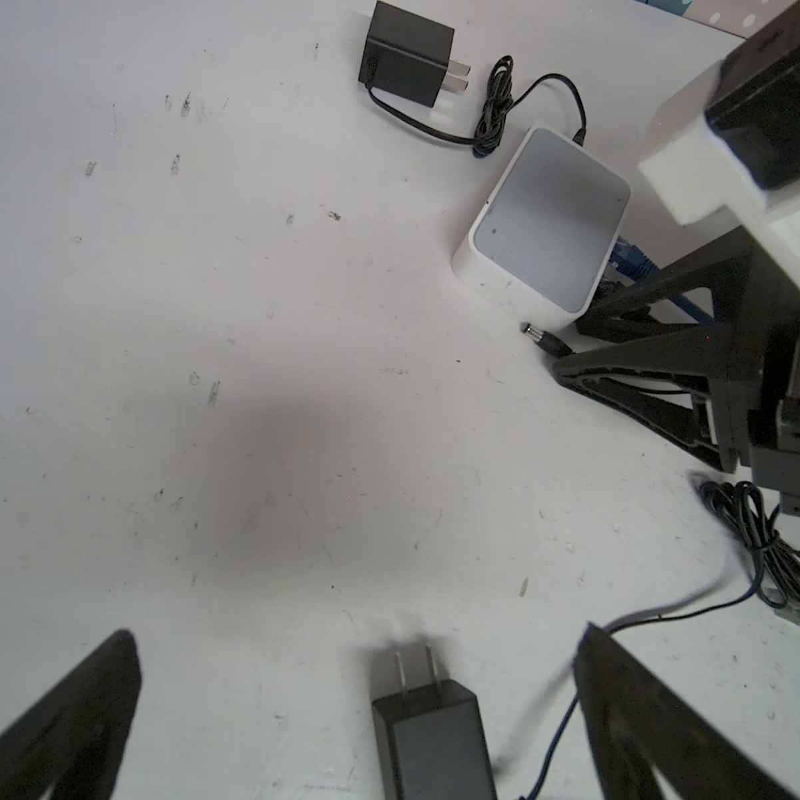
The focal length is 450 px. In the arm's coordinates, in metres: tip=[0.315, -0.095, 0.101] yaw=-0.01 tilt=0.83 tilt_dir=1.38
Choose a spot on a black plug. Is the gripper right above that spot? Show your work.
Black plug: pixel (408, 65)
Spot straight below the gripper: (303, 610)
Offset right in the picture: about 0.048 m
Offset up in the picture: about 0.266 m
Picture right, in the arm's axes = (cos(yaw), sin(yaw)) = (cos(-0.01), sin(-0.01)) = (1.000, -0.010)
Picture up, in the arm's axes = (-sin(yaw), cos(yaw)) = (0.010, 1.000)
Move = offset right * picture right + offset up * picture up = 0.048 * (1.000, -0.010) + 0.266 * (0.010, 1.000) = (0.051, 0.266) m
Target = tip + move = (0.315, -0.095) + (0.051, 0.266) = (0.366, 0.171) m
Length of the move = sqrt(0.051^2 + 0.266^2) = 0.271 m
Lined up (within 0.02 m)? 0.271 >= 0.02, so no
